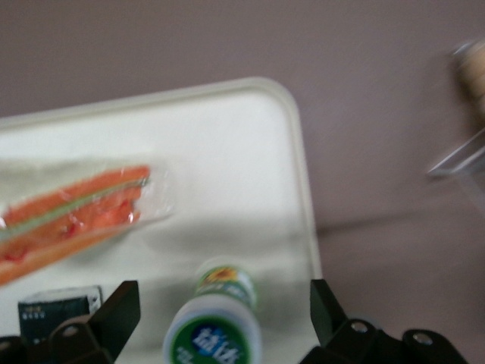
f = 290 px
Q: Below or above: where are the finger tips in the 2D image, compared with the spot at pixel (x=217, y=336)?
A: The finger tips appear above the spot at pixel (x=217, y=336) in the 2D image.
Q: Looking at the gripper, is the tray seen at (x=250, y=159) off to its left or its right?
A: Pretty sure it's right.
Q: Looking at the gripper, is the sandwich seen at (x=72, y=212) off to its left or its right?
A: Pretty sure it's left.
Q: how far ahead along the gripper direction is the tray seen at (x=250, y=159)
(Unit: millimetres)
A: Approximately 94 millimetres.
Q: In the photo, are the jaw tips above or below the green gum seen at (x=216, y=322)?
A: In the photo, the jaw tips are above the green gum seen at (x=216, y=322).
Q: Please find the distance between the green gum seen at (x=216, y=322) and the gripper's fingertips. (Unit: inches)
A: The gap is 0.9 inches.
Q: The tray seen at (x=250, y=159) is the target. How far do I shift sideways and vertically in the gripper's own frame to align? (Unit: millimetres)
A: Go 13 millimetres right and 61 millimetres up.
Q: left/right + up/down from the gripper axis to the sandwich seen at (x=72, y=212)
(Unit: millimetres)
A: Go 98 millimetres left and 31 millimetres up.
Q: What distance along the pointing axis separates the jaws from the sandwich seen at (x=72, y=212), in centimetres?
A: 2.8 centimetres from the fingertips.
